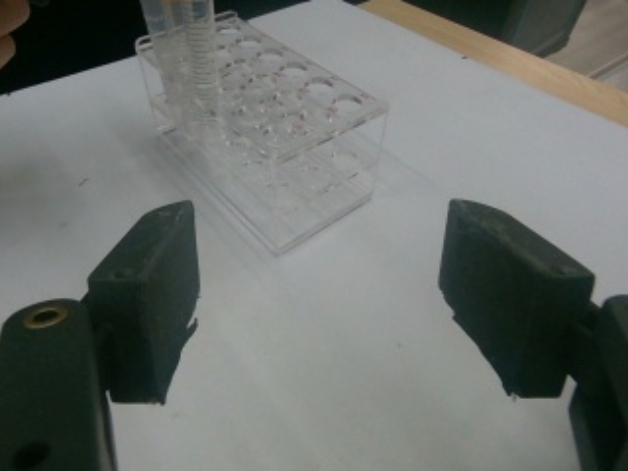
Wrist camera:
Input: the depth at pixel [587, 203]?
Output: In this image, the depth of pixel [587, 203] is roughly 295 mm.
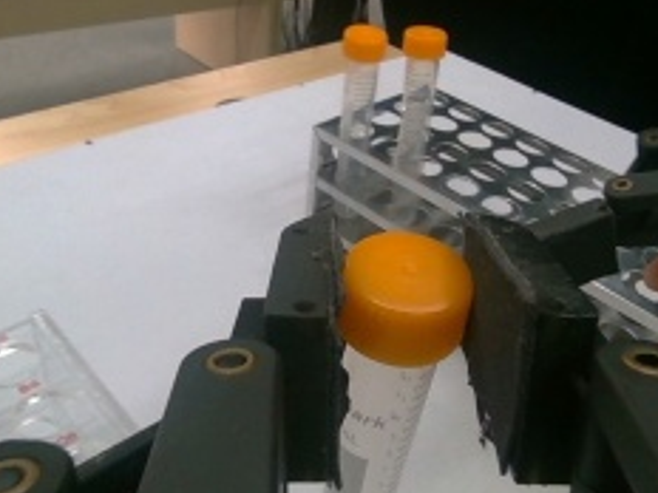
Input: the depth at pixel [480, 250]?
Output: In this image, the depth of pixel [480, 250] is roughly 92 mm.
